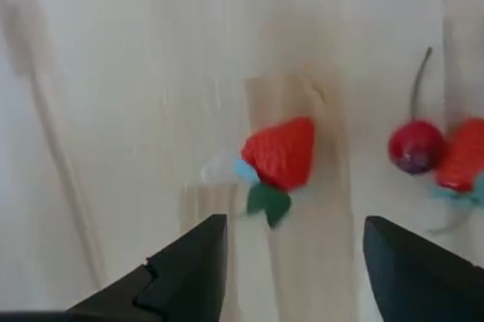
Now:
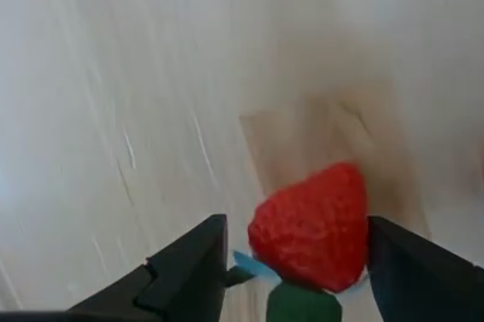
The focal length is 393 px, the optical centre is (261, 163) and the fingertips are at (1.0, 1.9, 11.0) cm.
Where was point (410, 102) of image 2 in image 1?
[352, 85]
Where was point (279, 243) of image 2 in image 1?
[259, 161]
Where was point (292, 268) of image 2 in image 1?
[265, 174]
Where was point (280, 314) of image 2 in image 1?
[255, 199]
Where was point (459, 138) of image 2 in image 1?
[377, 112]
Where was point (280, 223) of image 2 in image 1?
[260, 150]
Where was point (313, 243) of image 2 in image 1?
[279, 164]
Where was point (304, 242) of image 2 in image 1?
[274, 162]
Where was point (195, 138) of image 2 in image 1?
[213, 90]
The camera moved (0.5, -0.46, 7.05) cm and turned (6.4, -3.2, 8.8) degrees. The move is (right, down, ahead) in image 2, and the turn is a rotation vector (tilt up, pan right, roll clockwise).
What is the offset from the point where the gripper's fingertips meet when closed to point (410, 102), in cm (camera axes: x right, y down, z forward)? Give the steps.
Same point in image 1: (352, 85)
Lens distortion: small
Corrected for the turn = (352, 85) rotated by (-6.4, 3.2, -8.8) degrees = (364, 114)
Shift in x = 364 − 410 = -46 px
Pixels from centre = 364 − 261 = 103 px
Depth = (focal length × move right − pixels from centre × move ahead) ÷ shift = (393 × 0.5 − 103 × 7.05) ÷ (-46) = (196.5 − 726.15) ÷ (-46) = -529.65 ÷ (-46) = 11.5 cm
Right of the camera = (x − centre x) × depth ÷ focal length = (410 − 261) × 11.5 ÷ 393 = 4.4 cm
Down from the camera = (y − centre y) × depth ÷ focal length = (102 − 163) × 11.5 ÷ 393 = -1.8 cm
From the fingertips = (right, down, depth) − fingertips = (4.4, -1.8, 11.5) − (1.0, 1.9, 11.0) = (3.4, -3.7, 0.5) cm
If I closed now, would that point be between the fingertips? no
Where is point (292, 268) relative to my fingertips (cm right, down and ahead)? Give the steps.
Same point in image 1: (265, 174)
Lens distortion: small
Corrected for the turn = (265, 174) rotated by (-6.4, 3.2, -8.8) degrees = (292, 216)
Shift in y = 216 − 268 = -52 px
Pixels from centre = 216 − 163 = 53 px
Depth = (focal length × move down − pixels from centre × move ahead) ÷ shift = (393 × (-0.46) − 53 × 7.05) ÷ (-52) = (-180.78 − 373.65) ÷ (-52) = -554.43 ÷ (-52) = 10.7 cm
Right of the camera = (x − centre x) × depth ÷ focal length = (292 − 261) × 10.7 ÷ 393 = 0.8 cm
Down from the camera = (y − centre y) × depth ÷ focal length = (268 − 163) × 10.7 ÷ 393 = 2.9 cm
From the fingertips = (right, down, depth) − fingertips = (0.8, 2.9, 10.7) − (1.0, 1.9, 11.0) = (-0.2, 1.0, -0.3) cm
If I closed now, would that point be between the fingertips? yes
